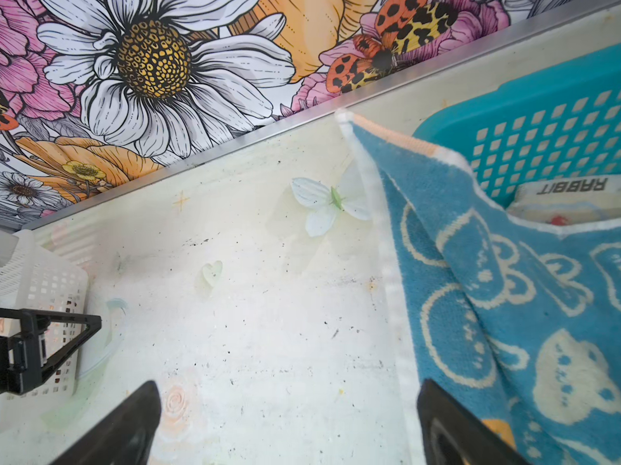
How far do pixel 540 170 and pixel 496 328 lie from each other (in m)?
0.14

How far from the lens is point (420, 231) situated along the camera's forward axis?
168 mm

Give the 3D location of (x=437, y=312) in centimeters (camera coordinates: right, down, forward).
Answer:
(7.1, 4.4, 15.4)

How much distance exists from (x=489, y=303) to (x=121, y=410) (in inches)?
6.53

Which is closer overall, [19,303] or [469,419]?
[469,419]

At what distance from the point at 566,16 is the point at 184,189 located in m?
0.51

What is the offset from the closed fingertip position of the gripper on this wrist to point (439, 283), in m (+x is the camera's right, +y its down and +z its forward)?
(0.083, -0.027, 0.065)

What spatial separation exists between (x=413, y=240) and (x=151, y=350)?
0.36 m

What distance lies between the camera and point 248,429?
0.872 feet

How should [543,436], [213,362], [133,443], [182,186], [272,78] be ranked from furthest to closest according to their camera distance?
[182,186]
[272,78]
[213,362]
[543,436]
[133,443]

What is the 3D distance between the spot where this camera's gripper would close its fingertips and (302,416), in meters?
0.20

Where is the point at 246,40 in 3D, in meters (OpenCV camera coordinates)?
(-0.074, -0.204, 0.302)

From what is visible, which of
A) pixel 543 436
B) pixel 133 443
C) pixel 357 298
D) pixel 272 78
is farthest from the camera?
pixel 272 78

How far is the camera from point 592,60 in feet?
0.57

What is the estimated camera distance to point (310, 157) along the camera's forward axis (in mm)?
348

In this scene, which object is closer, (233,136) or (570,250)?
(570,250)

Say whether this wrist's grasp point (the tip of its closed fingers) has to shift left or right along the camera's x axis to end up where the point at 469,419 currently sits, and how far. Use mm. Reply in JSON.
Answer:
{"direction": "right", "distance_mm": 53}

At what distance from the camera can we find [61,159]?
16.72 inches

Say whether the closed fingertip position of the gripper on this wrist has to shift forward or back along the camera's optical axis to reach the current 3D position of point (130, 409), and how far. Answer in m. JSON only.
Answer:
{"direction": "back", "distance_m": 0.020}

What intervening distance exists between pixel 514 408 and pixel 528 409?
1.0 cm

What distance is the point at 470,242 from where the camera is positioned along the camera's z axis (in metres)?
0.14

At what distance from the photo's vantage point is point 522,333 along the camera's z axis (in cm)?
14.8

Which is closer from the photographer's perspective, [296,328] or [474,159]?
[474,159]

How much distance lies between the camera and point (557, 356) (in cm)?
16.7

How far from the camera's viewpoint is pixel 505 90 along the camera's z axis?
7.19 inches

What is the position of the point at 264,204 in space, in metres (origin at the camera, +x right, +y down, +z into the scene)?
(-0.063, -0.033, 0.349)

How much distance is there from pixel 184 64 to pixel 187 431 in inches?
16.23
